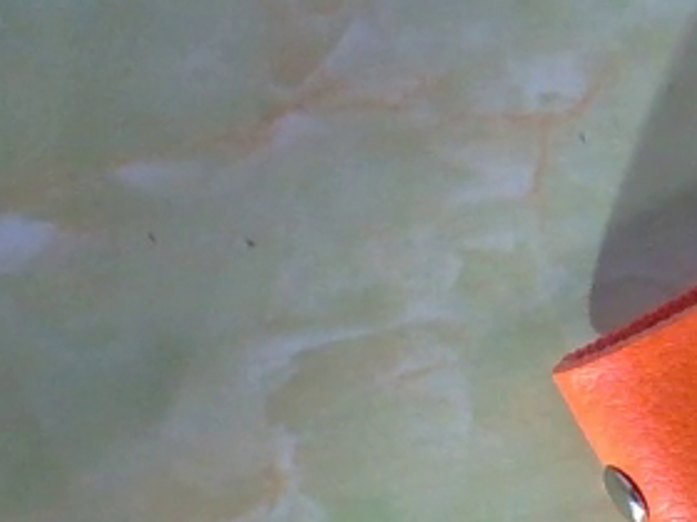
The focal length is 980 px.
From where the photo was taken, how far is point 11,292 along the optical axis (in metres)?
0.108

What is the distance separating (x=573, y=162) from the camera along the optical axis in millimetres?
101

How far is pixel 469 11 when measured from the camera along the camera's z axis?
4.02 inches

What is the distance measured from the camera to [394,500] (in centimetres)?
10.3

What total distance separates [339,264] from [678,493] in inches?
1.62

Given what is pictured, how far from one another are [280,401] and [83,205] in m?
0.029

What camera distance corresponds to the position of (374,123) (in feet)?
0.339

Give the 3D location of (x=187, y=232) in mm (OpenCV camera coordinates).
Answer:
(-16, -3, 106)

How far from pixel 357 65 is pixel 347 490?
0.044m

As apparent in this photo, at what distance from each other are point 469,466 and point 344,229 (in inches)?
1.10

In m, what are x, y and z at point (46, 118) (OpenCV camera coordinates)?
(-0.031, -0.015, 0.107)

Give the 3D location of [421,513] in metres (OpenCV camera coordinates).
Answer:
(0.008, 0.027, 0.102)

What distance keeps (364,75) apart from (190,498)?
0.048 meters

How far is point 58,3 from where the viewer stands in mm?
107

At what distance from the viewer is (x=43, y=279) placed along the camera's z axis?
0.107 m

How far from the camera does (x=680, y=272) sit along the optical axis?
0.325ft

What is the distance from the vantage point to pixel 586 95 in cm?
10.1
